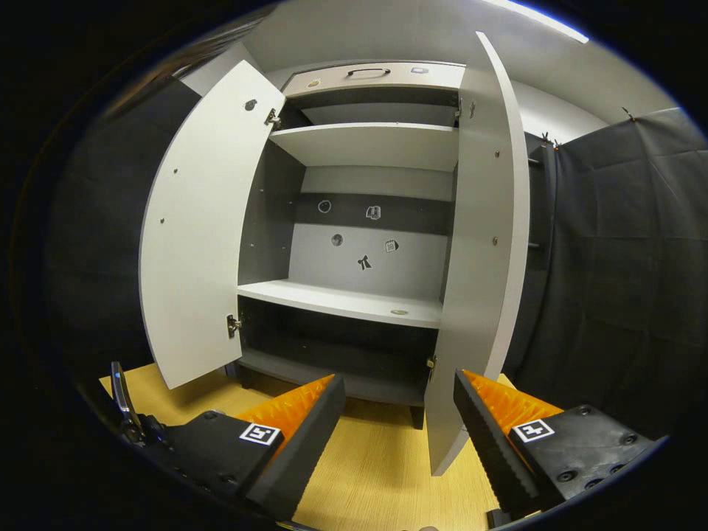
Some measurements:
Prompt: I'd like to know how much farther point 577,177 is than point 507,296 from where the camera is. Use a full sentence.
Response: Point 577,177 is farther from the camera than point 507,296 by 51.1 centimeters.

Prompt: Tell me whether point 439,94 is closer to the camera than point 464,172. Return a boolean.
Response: false

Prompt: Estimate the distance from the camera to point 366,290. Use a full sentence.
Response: By my estimate, point 366,290 is 70.4 centimeters from the camera.

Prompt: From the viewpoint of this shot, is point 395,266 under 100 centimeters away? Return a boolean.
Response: true

